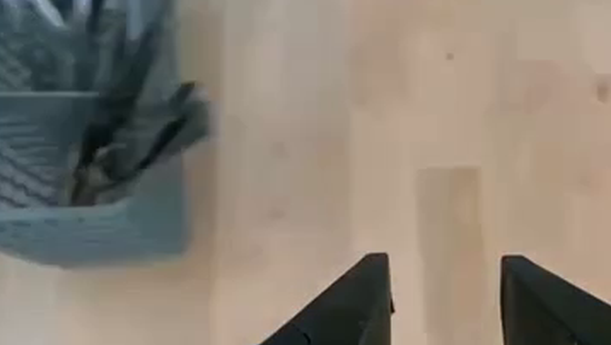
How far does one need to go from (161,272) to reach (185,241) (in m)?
0.025

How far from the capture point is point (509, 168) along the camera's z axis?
404 mm

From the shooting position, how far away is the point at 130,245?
337 millimetres

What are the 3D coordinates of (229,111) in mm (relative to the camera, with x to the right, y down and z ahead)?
(-53, -44, 421)

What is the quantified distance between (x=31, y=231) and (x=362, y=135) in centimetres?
22.2

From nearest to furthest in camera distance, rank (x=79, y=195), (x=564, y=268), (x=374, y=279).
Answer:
(x=374, y=279) → (x=79, y=195) → (x=564, y=268)

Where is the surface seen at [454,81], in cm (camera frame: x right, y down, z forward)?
(11.9, -7.3, 42.7)

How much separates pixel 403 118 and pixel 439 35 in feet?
0.267

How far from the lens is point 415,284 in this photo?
0.379m

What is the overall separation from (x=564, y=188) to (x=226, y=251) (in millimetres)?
253

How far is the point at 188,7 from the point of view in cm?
44.9

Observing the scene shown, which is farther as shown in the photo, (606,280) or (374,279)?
(606,280)

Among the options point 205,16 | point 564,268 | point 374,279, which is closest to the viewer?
point 374,279

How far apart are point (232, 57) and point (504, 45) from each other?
217mm

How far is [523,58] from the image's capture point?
1.421 feet

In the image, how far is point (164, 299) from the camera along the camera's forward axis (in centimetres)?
38.0

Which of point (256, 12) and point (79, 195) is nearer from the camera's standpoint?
point (79, 195)

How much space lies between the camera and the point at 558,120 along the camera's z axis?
416 millimetres

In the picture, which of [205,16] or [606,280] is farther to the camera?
[205,16]

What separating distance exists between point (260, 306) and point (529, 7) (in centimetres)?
32.6

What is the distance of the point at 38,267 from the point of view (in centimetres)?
38.8

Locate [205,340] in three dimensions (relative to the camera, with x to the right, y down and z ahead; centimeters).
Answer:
(-6.2, 10.9, 37.1)

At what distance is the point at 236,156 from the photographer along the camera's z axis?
0.410 m
